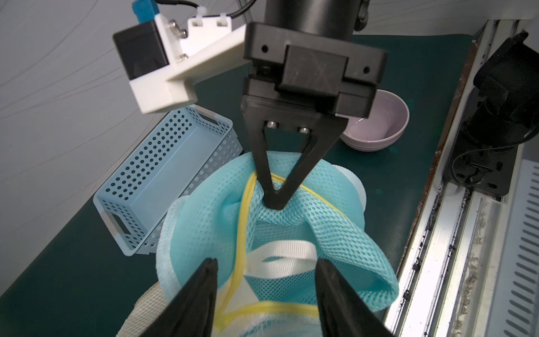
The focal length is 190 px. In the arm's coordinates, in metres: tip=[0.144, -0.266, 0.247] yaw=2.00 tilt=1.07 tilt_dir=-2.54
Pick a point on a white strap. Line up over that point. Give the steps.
White strap: pixel (302, 257)
Where the gripper would land: (312, 285)
Offset right in the image ~ 0.014 m (measured parallel to the ground, though from here the point appears left of the landing spot)
Offset up in the image ~ 0.010 m
Image right, in the arm's axes = (cos(yaw), sin(yaw)) = (cos(2.00), sin(2.00)) = (-0.416, 0.909)
Image up, in the arm's axes = (-sin(yaw), cos(yaw)) = (-0.909, -0.416)
Move = offset right * image right + offset up * image up = 0.014 * (-0.416, 0.909) + 0.010 * (-0.909, -0.416) = (-0.015, 0.009) m
Target = tip + move = (0.144, -0.266) + (-0.015, 0.009) = (0.129, -0.257) m
Distance to move = sqrt((-0.015)**2 + 0.009**2) = 0.017 m
Already lined up (within 0.02 m)? 0.017 < 0.02, so yes
